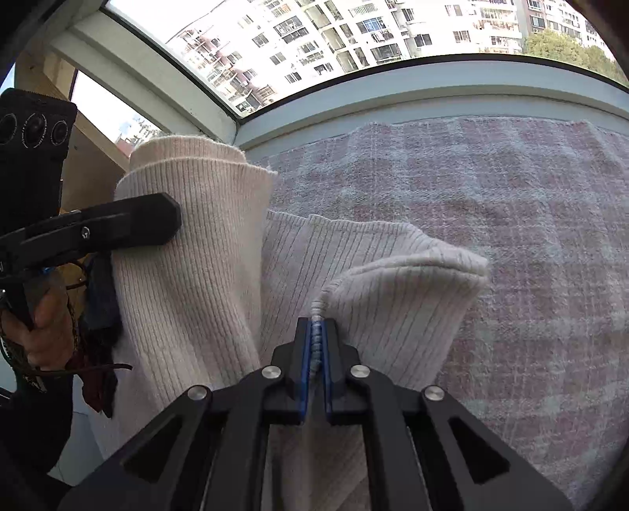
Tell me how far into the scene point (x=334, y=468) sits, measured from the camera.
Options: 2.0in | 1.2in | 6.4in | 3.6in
3.6in
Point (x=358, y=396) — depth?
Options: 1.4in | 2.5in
2.5in
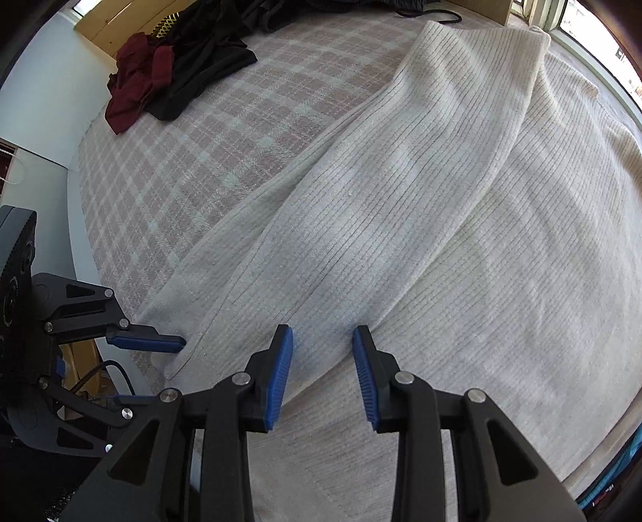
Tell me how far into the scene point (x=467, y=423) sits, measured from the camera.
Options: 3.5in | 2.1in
2.1in
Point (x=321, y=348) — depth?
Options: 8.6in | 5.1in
5.1in
